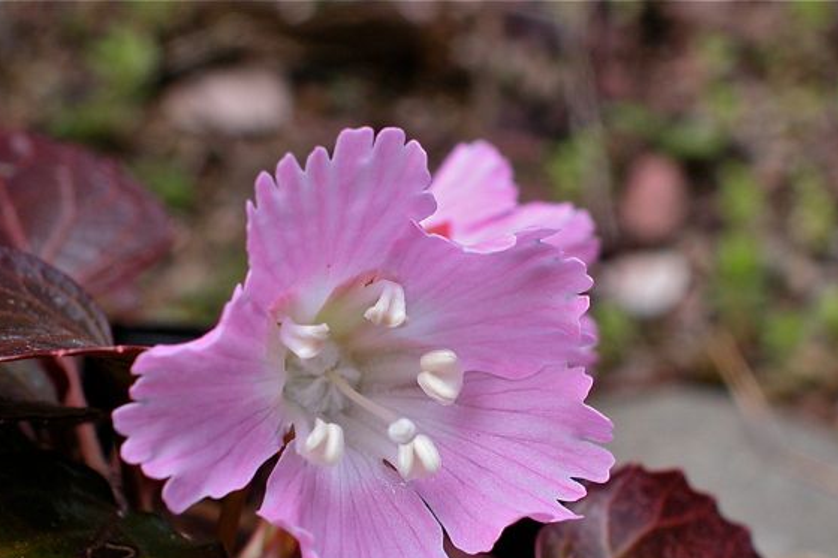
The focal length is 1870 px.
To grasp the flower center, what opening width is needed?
Approximately 0.4 inches.

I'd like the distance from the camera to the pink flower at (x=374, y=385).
Approximately 4.9 inches.

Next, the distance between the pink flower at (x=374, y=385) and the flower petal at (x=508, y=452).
Approximately 0.4 inches.

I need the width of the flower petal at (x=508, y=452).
Approximately 0.5 inches.

